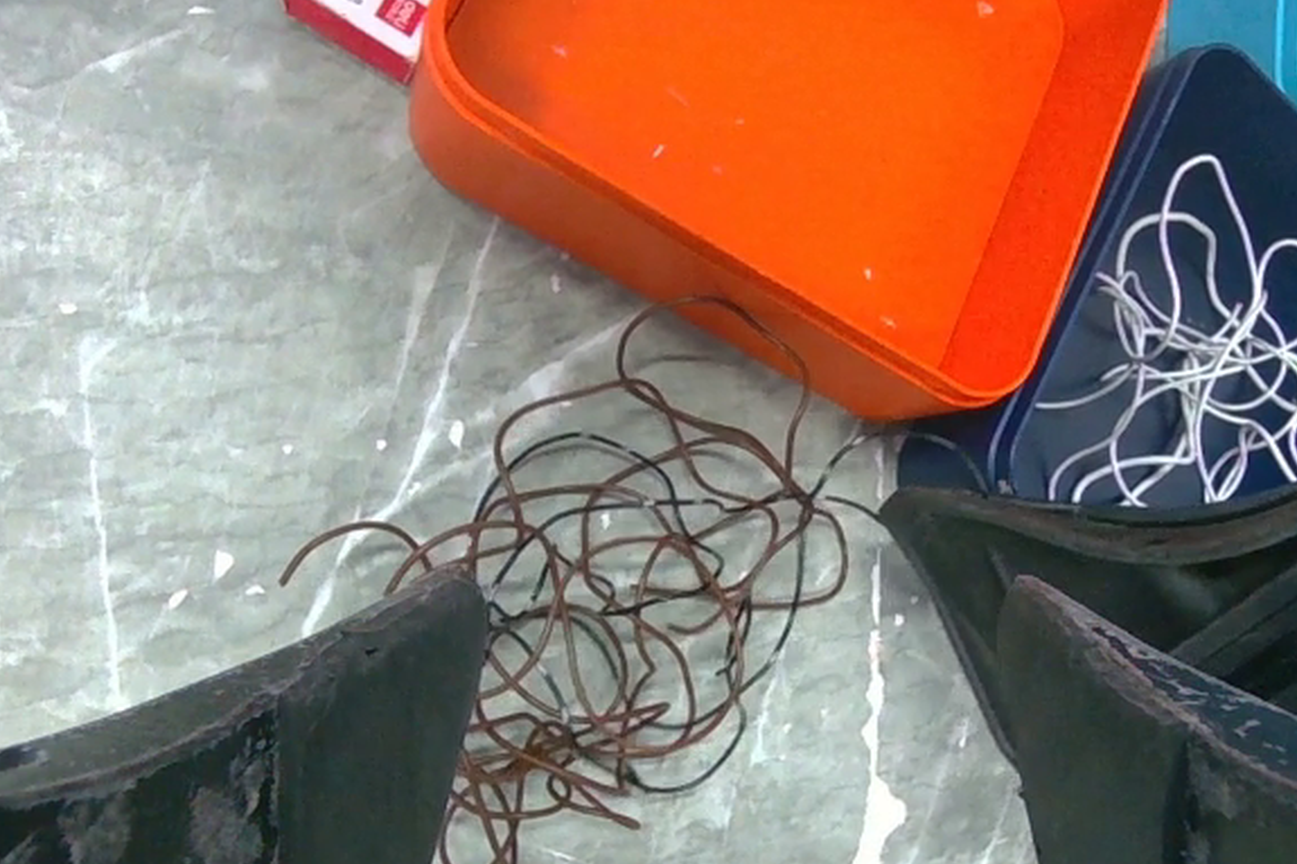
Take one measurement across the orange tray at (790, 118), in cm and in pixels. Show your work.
Physical size: about 19.7 cm
Opposite edges: (434, 173), (1104, 173)
Apparent size = 1104 - 434 = 670 px
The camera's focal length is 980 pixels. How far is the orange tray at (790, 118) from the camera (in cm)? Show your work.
Depth = focal length * physical size / apparent size = 980 * 19.7 / 670 = 28.8 cm
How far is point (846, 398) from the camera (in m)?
0.311
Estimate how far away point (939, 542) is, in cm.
26.3
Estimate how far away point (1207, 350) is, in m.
0.372
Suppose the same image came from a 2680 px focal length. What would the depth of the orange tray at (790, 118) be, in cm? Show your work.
Depth = focal length * physical size / apparent size = 2680 * 19.7 / 670 = 78.8 cm
